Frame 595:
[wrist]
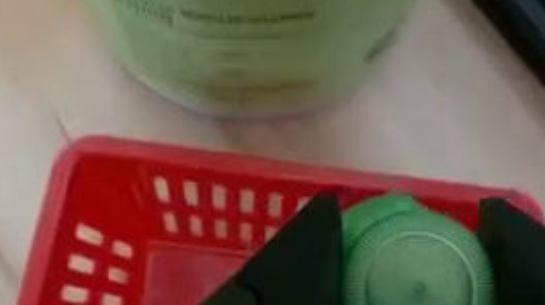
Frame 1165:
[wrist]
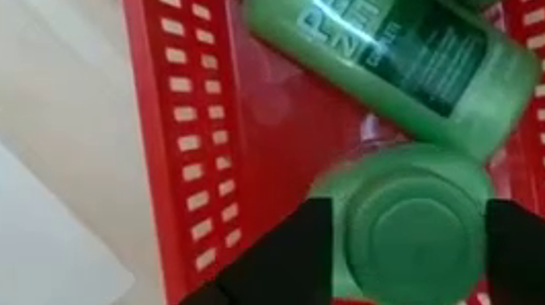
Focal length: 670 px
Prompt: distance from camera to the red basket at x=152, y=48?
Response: Approx. 145 mm.

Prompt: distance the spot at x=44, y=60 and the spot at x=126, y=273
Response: Approx. 68 mm.

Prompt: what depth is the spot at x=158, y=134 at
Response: Approx. 147 mm.

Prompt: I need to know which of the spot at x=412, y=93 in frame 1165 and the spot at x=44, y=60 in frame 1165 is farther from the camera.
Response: The spot at x=44, y=60 in frame 1165.

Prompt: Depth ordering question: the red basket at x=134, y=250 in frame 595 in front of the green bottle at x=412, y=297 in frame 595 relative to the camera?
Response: No.

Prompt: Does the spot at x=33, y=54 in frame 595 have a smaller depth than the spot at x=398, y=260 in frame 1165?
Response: No.

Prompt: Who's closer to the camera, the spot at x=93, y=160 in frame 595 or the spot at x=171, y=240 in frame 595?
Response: The spot at x=93, y=160 in frame 595.

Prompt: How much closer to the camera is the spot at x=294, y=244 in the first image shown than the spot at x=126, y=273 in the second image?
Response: 121 mm.

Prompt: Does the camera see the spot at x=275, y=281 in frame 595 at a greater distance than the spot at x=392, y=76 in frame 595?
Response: No.

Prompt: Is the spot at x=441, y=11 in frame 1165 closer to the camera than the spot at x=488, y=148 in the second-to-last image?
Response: Yes.

